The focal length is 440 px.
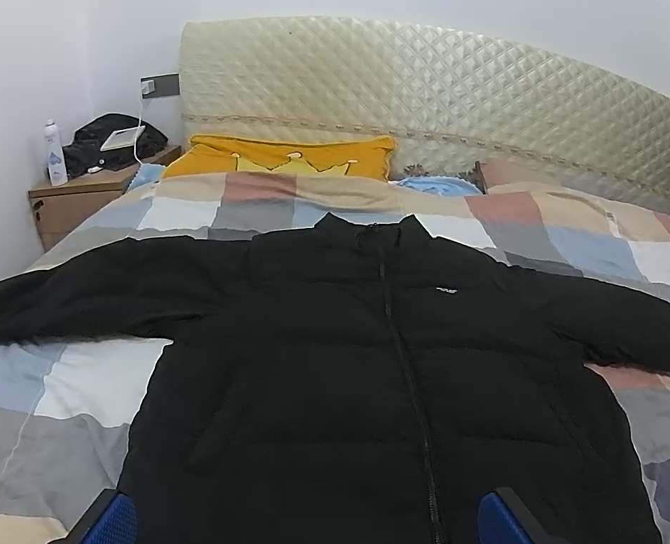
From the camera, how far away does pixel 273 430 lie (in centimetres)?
37.3

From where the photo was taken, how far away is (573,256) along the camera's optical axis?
91.7 centimetres

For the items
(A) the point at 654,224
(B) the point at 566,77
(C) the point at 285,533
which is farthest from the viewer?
(B) the point at 566,77

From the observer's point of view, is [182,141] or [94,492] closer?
[94,492]

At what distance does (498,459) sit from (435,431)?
6.5 centimetres

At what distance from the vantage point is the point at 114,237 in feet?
2.834

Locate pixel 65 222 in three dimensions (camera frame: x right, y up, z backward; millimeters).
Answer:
(-882, 208, -1263)

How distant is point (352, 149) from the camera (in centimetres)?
123.5

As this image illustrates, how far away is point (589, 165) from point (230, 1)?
4.219 feet

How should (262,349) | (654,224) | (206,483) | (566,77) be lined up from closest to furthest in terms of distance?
(206,483) → (262,349) → (654,224) → (566,77)

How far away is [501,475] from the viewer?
0.331 metres

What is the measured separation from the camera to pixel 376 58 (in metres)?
1.237

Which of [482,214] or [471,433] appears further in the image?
[482,214]

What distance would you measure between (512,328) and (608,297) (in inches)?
9.43

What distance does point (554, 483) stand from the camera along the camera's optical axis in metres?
0.335

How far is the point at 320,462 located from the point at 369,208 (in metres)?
0.767

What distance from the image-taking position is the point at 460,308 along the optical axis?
1.990 ft

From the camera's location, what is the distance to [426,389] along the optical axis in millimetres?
437

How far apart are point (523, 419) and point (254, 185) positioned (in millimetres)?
849

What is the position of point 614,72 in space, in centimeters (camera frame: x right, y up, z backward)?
(93.7, 73.7, -116.1)

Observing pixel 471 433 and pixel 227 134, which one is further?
pixel 227 134

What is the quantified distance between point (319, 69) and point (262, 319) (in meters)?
1.009

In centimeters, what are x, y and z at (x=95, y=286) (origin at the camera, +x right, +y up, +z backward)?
(-36.0, -0.8, -59.6)
